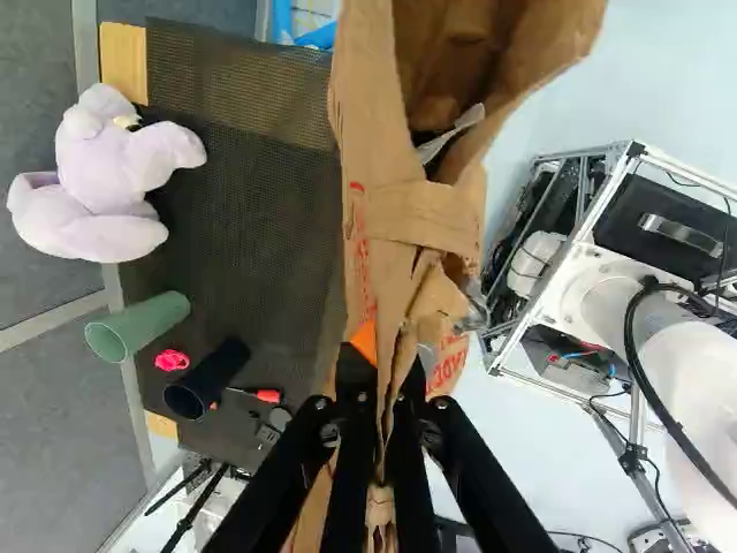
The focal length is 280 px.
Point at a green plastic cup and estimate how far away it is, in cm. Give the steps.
Position in the image: (139, 323)
Opposite edges: (131, 305), (147, 343)
Apparent size = sqrt((147 - 131)^2 + (343 - 305)^2) = 41 px
Physical size ≈ 8.2 cm
Distance from the camera = focal length * physical size / apparent size = 280 * 8.2 / 41 = 56.0 cm
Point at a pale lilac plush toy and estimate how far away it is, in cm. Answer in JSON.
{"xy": [85, 210], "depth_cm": 42.2}
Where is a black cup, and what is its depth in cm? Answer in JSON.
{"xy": [188, 396], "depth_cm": 54.6}
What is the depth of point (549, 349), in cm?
71.3
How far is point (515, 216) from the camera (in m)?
0.952
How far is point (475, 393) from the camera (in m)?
1.381
